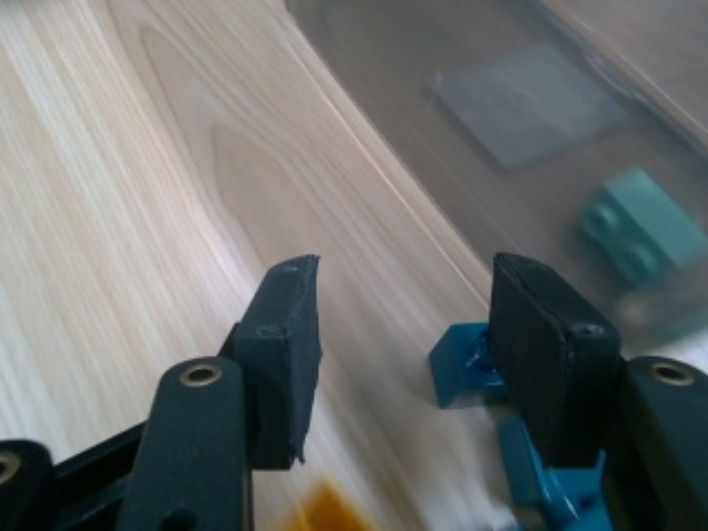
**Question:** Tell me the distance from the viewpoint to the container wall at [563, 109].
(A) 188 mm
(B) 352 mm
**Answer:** (A)

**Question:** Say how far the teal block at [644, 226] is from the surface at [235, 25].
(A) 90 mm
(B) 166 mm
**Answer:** (B)

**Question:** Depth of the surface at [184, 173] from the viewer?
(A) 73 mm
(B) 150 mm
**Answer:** (B)

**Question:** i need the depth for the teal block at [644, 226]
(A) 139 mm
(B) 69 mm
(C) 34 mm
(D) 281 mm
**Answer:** (A)

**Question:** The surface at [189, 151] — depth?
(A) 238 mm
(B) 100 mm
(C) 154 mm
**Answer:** (C)

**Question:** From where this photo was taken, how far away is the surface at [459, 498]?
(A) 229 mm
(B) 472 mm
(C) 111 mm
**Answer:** (C)

